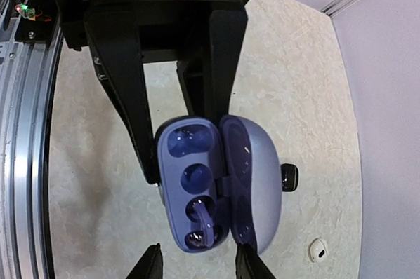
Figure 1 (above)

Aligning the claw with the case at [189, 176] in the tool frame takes 0.4 cm left and 3.0 cm up.
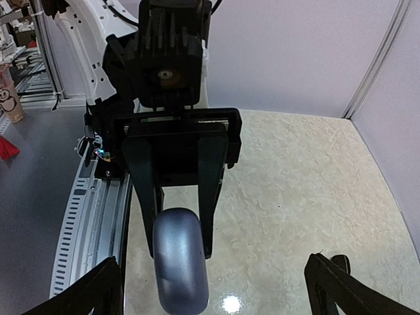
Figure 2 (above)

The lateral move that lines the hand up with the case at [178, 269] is 1.7 cm left.
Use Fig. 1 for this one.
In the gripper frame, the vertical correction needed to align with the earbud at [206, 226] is 1.3 cm up.
